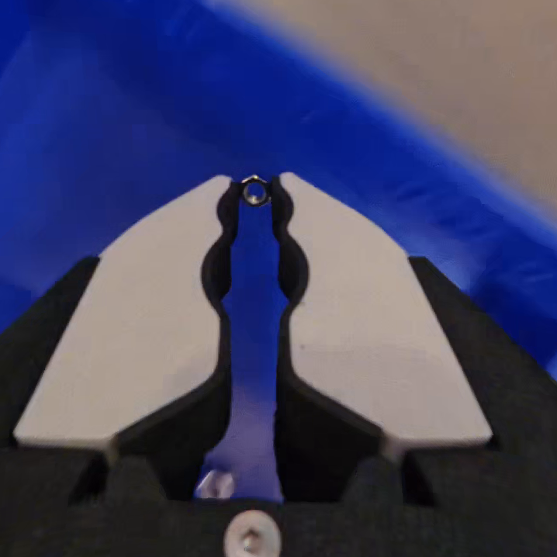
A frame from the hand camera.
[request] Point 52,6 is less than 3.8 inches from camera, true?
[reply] no
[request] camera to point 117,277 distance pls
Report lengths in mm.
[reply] ~89 millimeters
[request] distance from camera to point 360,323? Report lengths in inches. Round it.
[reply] ~3 inches
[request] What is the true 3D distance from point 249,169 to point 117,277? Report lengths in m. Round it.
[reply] ~0.15 meters
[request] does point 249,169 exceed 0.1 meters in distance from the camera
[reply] yes
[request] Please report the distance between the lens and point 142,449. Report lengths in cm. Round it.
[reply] ~7 centimeters
